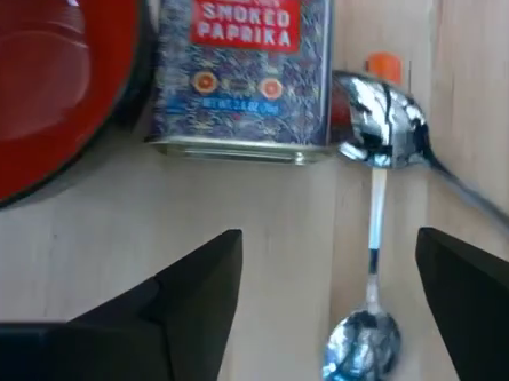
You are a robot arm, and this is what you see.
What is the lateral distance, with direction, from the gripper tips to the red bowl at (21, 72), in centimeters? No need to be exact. Relative to the jaws, the side-to-side position of the red bowl at (21, 72) is 11 cm left.
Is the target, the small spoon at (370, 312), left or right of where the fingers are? To grasp the small spoon at (370, 312), the jaws have to slide right.
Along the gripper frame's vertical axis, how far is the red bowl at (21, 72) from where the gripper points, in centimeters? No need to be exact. The up/down offset of the red bowl at (21, 72) from the tool axis, in the tool frame, is 5 cm up.
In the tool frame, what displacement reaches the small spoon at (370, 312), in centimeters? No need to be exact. In the end effector's own frame, reaching the small spoon at (370, 312) takes a move of 2 cm right, 6 cm down and 4 cm forward.
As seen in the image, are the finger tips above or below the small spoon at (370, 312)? In the image, the finger tips are above the small spoon at (370, 312).
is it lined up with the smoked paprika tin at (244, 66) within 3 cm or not No.
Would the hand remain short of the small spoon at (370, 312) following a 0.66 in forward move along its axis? Yes.
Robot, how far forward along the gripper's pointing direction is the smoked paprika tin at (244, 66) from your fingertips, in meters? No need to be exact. Along the tool axis, the smoked paprika tin at (244, 66) sits beyond the tool tip by 0.04 m.
